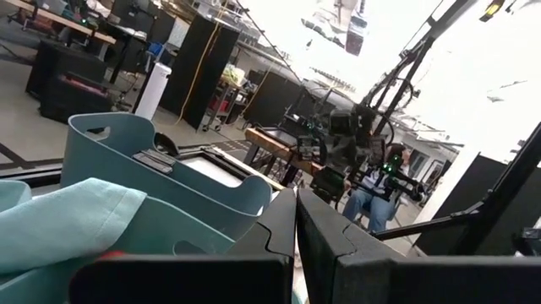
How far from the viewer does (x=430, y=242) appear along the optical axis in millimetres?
3012

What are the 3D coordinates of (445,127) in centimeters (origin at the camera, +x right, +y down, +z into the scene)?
(265.9, -40.6, 418.3)

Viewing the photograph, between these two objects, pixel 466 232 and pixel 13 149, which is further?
pixel 13 149

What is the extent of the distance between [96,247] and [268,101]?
488.5 cm

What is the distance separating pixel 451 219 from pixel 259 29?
4742mm

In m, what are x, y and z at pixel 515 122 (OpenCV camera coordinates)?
(3.279, -0.436, 3.656)

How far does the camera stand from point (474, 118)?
401.5 cm

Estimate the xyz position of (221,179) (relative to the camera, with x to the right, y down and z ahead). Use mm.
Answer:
(-136, 67, 732)

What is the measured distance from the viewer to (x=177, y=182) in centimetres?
30.6

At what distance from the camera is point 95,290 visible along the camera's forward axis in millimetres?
35

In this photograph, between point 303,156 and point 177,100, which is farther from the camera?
point 177,100

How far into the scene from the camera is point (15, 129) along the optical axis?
2069 millimetres

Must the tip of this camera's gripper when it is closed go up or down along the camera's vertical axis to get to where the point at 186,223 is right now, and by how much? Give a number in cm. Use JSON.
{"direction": "down", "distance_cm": 4.5}

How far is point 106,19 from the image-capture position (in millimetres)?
3493

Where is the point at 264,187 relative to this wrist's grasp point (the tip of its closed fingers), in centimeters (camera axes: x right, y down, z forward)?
(-2.4, 3.8, 35.9)

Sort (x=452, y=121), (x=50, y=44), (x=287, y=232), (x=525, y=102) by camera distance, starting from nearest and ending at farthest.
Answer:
1. (x=287, y=232)
2. (x=50, y=44)
3. (x=525, y=102)
4. (x=452, y=121)

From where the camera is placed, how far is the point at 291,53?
15.177 feet

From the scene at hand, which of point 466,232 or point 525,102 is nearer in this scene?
point 466,232

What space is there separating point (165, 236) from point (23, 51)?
3.955m

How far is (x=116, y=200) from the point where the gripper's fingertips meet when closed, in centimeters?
18.1

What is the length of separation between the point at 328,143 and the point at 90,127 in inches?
16.28

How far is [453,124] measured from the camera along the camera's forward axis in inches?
162.43

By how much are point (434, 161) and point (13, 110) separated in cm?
514.7

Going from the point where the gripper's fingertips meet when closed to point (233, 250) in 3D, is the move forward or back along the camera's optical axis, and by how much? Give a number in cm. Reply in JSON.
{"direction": "back", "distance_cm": 4.9}

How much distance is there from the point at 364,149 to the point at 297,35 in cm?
447.0

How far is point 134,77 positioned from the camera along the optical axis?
14.963 ft

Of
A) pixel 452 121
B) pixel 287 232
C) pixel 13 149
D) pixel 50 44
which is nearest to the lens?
pixel 287 232
